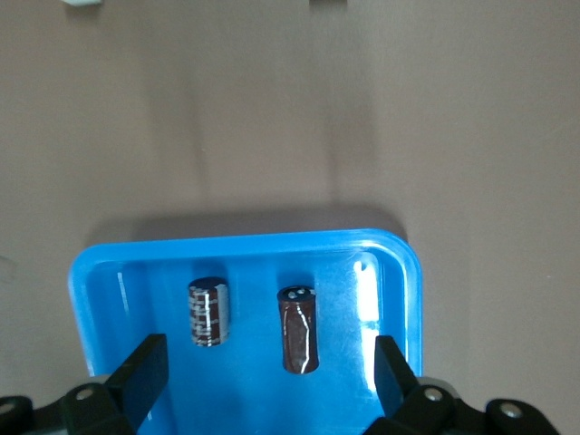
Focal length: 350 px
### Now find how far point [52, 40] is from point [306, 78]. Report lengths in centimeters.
19.2 cm

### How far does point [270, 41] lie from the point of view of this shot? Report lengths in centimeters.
24.3 cm

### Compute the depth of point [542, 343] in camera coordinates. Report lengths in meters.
0.270 m

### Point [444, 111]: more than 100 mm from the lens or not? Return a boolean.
True

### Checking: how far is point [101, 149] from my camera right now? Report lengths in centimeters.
27.3 cm

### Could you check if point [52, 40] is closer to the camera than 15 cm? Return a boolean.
False

